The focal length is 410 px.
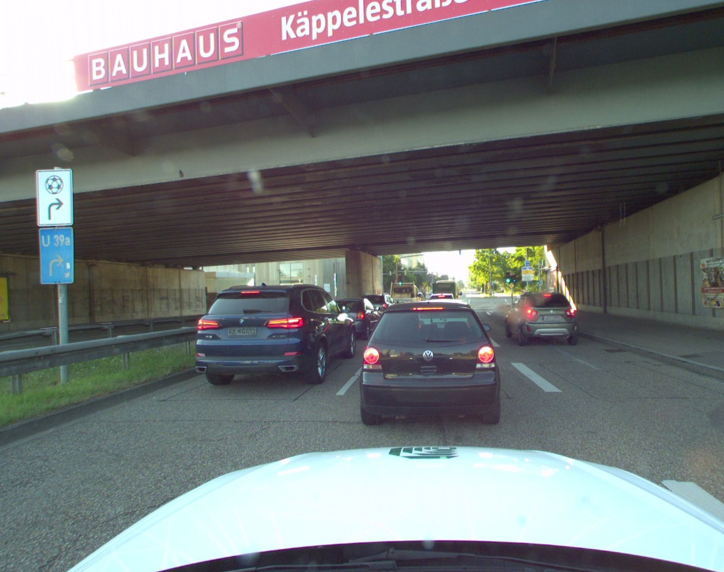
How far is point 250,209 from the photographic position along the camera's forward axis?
16.9m

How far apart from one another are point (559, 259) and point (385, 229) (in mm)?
15218

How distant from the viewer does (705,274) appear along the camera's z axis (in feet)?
37.1

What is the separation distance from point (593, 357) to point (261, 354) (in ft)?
24.2

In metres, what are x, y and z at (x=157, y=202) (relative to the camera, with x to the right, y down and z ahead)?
(-7.09, -2.92, 15.77)

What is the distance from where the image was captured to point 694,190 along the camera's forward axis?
38.6 ft

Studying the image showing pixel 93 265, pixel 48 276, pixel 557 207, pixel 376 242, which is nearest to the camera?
pixel 557 207

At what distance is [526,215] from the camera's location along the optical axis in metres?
18.8

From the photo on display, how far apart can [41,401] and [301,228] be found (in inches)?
656

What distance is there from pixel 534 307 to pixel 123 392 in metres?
9.28

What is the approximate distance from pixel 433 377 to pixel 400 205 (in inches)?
512

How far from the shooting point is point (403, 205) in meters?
16.6

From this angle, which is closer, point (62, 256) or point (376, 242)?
point (376, 242)

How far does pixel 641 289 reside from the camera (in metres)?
15.7

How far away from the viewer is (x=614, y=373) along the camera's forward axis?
23.2 feet

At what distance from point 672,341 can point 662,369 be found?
3101mm

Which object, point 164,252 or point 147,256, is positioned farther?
point 147,256

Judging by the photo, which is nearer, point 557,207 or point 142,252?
point 557,207

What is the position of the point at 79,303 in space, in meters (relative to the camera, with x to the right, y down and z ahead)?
(-19.69, 1.23, 32.31)

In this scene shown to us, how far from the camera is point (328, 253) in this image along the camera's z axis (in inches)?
1406

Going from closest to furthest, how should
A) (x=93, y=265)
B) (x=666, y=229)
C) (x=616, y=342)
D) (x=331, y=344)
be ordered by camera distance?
(x=331, y=344) → (x=616, y=342) → (x=666, y=229) → (x=93, y=265)

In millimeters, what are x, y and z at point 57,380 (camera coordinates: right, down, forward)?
(-5214, 1634, 7962)

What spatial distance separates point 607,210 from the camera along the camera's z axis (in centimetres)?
1827
